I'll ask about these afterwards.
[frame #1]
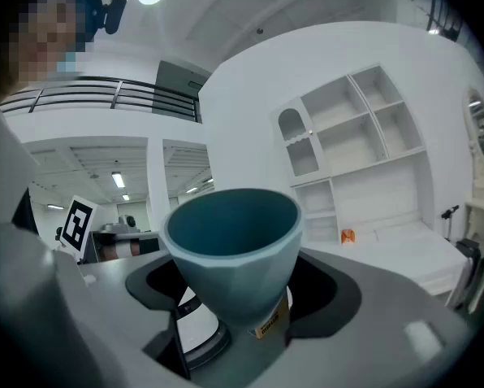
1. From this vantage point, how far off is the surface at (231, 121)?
Roughly 154 centimetres
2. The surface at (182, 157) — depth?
Roughly 264 centimetres
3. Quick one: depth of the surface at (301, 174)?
Roughly 81 centimetres
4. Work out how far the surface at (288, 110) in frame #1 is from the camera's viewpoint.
Roughly 78 centimetres
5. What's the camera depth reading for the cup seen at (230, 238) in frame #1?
Roughly 12 centimetres
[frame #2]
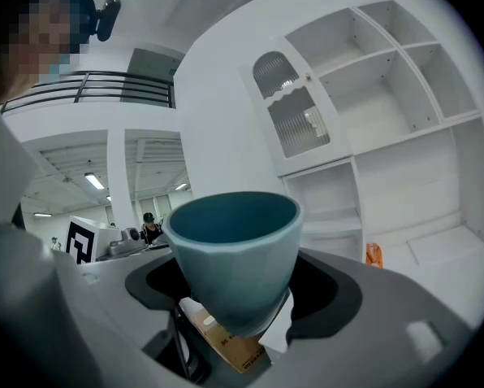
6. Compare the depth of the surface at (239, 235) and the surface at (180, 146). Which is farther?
The surface at (180, 146)
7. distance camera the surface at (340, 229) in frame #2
Roughly 37 centimetres
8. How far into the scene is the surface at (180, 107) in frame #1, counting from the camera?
Roughly 197 centimetres
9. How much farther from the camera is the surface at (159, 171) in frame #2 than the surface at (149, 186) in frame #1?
209 centimetres
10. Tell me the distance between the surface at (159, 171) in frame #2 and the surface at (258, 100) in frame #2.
Roughly 400 centimetres
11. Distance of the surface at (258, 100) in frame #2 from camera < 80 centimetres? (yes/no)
Yes
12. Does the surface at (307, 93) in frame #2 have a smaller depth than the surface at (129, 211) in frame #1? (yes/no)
Yes
